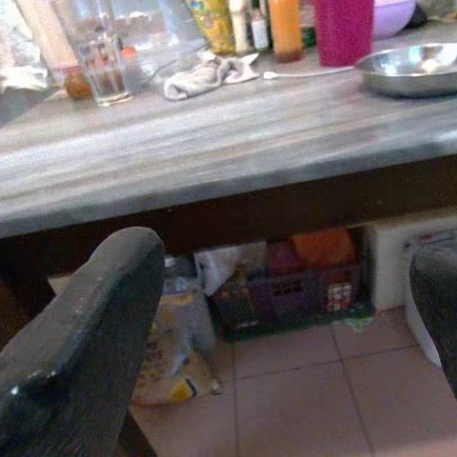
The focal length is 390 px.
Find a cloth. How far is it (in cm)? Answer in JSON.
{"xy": [211, 73], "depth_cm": 55.1}
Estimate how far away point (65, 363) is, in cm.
5.6
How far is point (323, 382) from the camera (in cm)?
91.0
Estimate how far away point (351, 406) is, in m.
0.861
